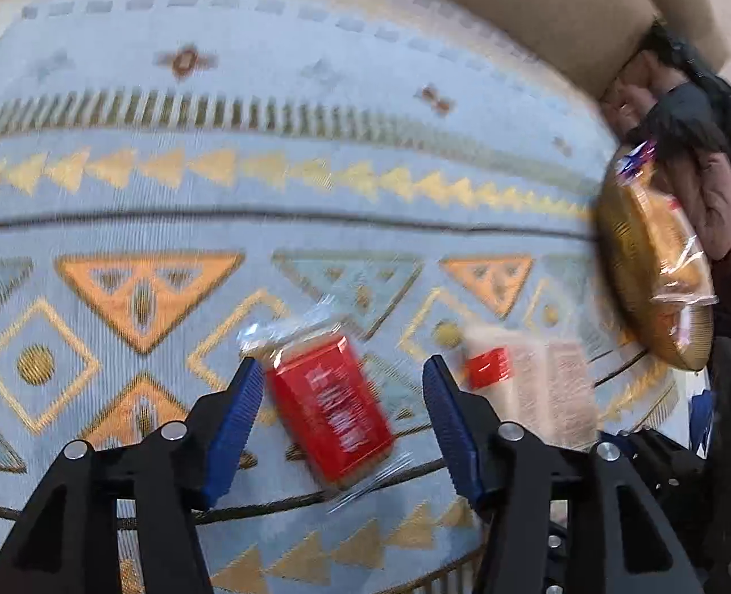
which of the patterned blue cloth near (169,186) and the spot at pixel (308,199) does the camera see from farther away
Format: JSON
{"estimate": "spot at pixel (308,199)"}
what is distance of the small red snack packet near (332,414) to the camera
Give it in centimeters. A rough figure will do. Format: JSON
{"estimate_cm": 13}
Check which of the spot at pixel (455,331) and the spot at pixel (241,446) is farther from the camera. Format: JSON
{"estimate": "spot at pixel (455,331)"}
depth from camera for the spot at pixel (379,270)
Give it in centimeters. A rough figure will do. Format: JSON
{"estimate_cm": 18}
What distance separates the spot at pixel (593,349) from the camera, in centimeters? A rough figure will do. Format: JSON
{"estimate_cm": 25}
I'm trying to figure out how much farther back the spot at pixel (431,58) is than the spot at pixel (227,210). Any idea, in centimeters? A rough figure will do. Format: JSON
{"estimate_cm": 14}
